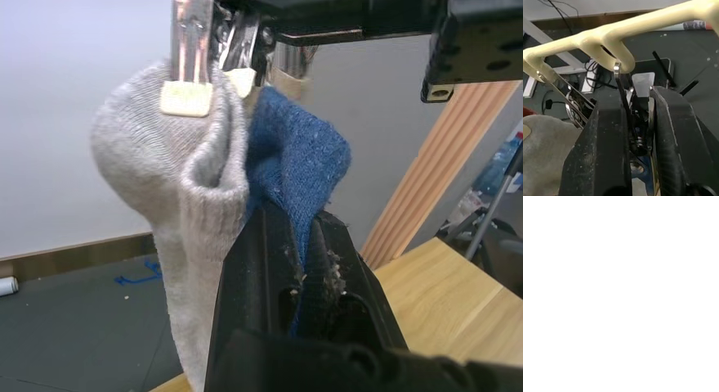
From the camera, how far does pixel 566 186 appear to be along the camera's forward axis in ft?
0.215

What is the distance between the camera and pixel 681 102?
0.281ft

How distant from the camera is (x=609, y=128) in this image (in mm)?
75

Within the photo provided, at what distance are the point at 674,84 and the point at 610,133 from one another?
1.025 metres

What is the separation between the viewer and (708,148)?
0.069 meters

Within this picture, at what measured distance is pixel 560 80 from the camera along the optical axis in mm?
107

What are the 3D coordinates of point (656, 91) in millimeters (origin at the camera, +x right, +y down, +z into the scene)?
(11, -2, 94)

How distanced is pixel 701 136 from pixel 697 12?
0.032m

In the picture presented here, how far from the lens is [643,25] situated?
0.277ft

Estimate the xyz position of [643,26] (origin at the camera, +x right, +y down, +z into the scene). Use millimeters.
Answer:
(7, -21, 85)

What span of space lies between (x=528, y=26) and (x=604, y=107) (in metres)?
1.132

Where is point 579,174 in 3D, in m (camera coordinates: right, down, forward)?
(-0.009, 0.017, 0.066)

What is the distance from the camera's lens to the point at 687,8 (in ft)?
0.253

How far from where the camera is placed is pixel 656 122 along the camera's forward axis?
9.0 cm

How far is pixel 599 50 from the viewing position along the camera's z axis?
0.304 ft
